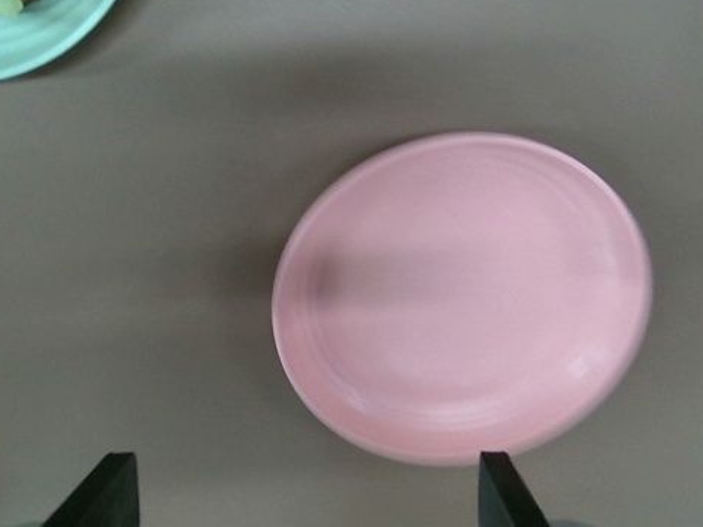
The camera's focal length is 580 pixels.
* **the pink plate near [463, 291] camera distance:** 13 in
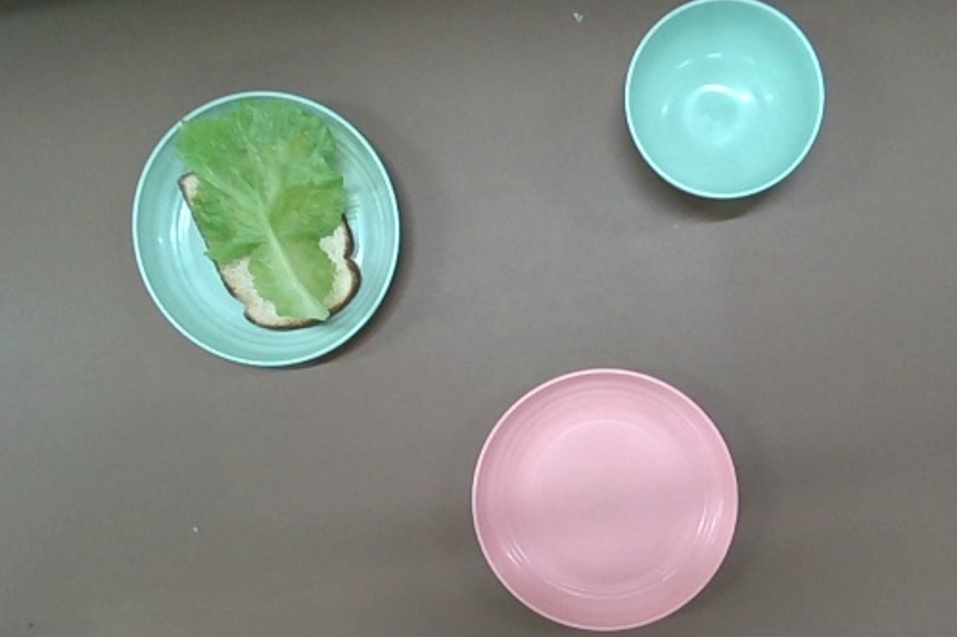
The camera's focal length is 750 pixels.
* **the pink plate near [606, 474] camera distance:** 23 in
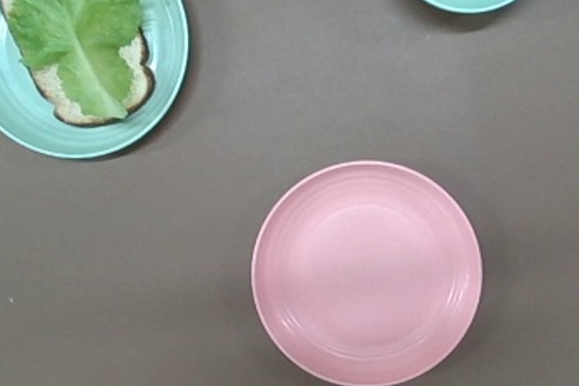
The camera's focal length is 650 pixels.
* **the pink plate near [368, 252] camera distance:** 23 in
